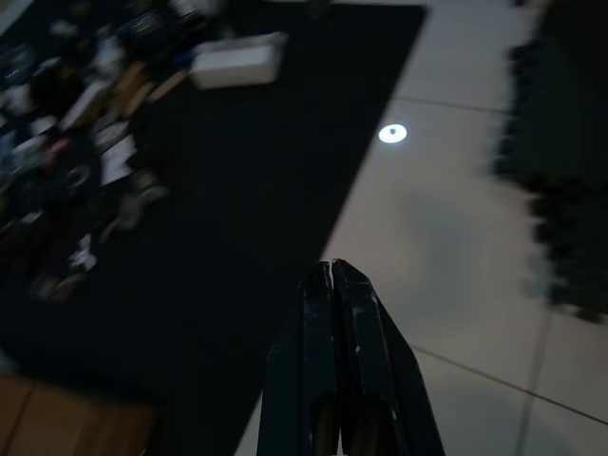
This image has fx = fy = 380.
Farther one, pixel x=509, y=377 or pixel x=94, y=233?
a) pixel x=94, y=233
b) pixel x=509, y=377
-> a
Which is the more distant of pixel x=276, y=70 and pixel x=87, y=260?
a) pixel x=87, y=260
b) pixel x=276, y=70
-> b
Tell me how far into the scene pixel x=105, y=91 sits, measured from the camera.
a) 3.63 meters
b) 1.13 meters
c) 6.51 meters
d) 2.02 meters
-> b
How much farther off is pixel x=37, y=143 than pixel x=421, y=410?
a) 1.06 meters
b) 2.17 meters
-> a
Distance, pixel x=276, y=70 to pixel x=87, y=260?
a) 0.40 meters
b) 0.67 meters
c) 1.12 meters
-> b
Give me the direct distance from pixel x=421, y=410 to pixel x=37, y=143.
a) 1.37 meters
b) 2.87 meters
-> a
